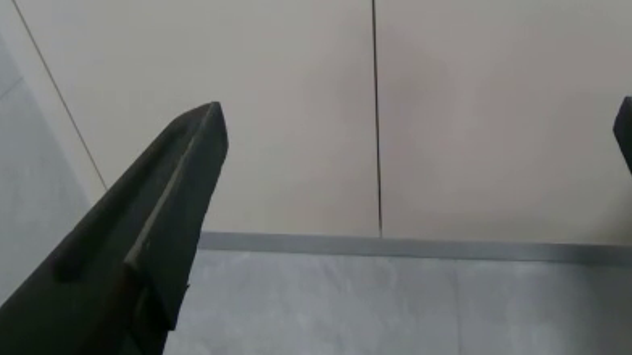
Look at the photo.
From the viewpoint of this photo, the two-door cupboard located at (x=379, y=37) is 57.2 centimeters away.
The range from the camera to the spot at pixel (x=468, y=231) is 77.4 centimeters.
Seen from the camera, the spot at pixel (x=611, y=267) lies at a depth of 81.8 centimeters.
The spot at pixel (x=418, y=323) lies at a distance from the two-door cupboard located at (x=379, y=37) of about 45.3 centimeters.
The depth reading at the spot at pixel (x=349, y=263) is 89.2 centimeters.
